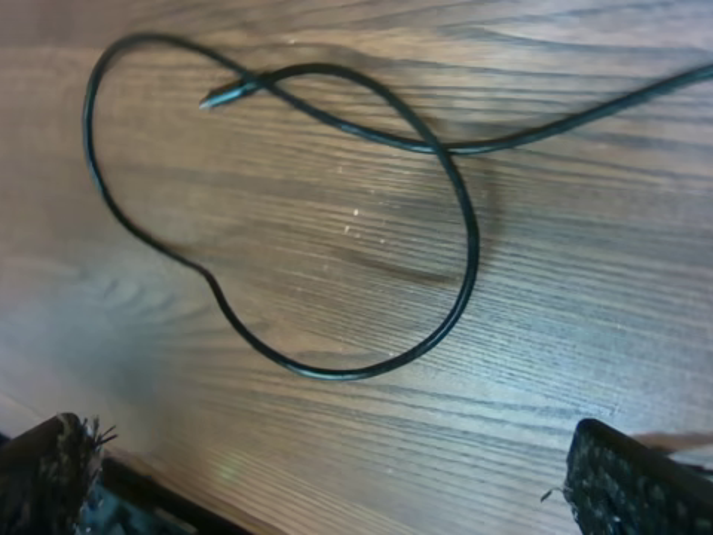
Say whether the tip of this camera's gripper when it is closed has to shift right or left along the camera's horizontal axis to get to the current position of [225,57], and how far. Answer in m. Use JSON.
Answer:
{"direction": "left", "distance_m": 0.066}

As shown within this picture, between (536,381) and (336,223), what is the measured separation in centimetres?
12.7

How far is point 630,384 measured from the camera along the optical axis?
21.8cm

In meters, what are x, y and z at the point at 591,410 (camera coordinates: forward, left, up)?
(0.230, -0.111, -0.067)

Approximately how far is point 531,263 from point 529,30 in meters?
0.10

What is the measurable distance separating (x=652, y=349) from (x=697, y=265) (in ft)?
0.13

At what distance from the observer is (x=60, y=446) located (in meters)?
0.08

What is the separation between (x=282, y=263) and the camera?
0.28 meters

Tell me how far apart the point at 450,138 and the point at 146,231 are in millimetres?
219

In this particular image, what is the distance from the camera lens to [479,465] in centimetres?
26.9

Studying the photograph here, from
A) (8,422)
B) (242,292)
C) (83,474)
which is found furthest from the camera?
(8,422)

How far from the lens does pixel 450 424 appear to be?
0.880 feet

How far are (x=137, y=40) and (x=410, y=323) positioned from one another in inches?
8.86

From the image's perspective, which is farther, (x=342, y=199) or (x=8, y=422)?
(x=8, y=422)

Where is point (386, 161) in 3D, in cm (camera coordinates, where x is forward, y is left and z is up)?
(23.2, -1.4, 5.1)

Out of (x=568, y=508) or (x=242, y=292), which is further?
(x=242, y=292)

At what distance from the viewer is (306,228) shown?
0.27 metres

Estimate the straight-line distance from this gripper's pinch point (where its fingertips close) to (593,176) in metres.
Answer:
0.16

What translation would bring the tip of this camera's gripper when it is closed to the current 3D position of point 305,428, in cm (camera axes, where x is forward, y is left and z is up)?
(22.6, 3.0, -7.3)

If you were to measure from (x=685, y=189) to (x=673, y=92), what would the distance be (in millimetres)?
36

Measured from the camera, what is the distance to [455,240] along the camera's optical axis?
23.0 centimetres

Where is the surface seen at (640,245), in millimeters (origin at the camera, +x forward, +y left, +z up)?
(197, -114, 9)

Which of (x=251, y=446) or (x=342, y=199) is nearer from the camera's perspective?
(x=342, y=199)

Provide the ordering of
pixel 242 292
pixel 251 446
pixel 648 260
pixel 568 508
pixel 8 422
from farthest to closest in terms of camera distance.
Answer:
pixel 8 422 > pixel 251 446 > pixel 242 292 > pixel 568 508 > pixel 648 260

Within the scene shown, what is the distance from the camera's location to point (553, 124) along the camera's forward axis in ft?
0.64

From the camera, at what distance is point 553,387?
234 millimetres

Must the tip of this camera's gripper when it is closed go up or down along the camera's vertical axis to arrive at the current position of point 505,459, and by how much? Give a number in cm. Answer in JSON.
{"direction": "down", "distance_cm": 6.8}
